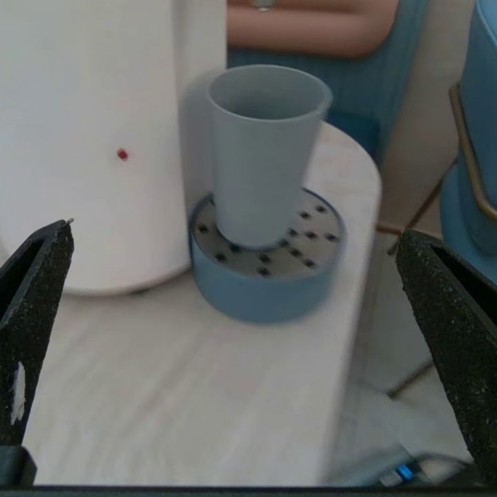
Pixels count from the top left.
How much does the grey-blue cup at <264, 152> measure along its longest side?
Roughly 5.0 inches.
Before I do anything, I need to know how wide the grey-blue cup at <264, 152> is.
2.6 inches
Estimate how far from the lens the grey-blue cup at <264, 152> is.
That's 11.0 inches.
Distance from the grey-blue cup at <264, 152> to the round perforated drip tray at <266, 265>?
Roughly 3.5 inches in a straight line.
